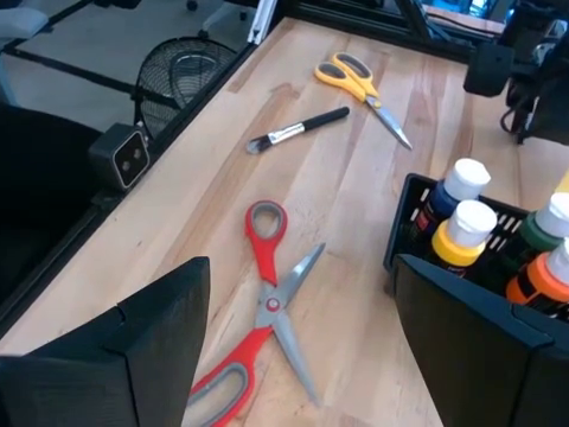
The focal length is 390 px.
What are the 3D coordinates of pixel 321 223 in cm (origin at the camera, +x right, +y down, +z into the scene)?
(3.5, 0.9, 37.0)

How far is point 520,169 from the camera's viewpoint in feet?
1.487

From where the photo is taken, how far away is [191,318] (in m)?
0.087

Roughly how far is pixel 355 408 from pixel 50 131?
62.9 cm

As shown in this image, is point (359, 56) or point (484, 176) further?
point (359, 56)

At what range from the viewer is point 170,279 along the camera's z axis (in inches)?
3.51

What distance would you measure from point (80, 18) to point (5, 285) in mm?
2270

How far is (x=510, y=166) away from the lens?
1.490 feet

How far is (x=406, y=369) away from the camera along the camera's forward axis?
11.45 inches

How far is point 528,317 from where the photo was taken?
7.3cm

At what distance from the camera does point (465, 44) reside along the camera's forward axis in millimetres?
587

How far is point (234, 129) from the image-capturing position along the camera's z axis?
44.1 cm

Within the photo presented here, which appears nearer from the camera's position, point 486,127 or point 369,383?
point 369,383

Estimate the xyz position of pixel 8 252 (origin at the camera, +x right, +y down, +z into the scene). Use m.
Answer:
(-0.418, 0.058, 0.568)

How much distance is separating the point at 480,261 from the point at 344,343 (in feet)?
0.511

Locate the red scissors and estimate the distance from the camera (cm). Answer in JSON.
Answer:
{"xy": [270, 301], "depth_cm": 30.8}

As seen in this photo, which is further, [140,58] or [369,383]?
[140,58]

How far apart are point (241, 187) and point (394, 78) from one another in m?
0.305
